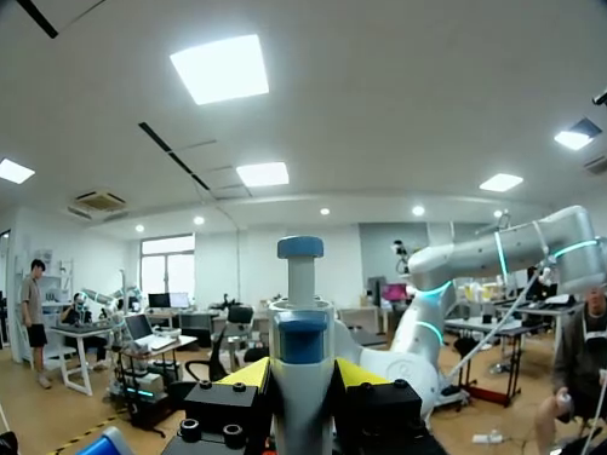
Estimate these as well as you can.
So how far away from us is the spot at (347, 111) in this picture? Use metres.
2.143 m
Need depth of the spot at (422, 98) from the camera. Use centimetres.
187.5 cm
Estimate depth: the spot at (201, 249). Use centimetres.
521.8 cm
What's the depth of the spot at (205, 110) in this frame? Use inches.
75.6 in
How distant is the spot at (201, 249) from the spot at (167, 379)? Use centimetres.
343.0 cm
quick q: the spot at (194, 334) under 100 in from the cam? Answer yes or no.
no
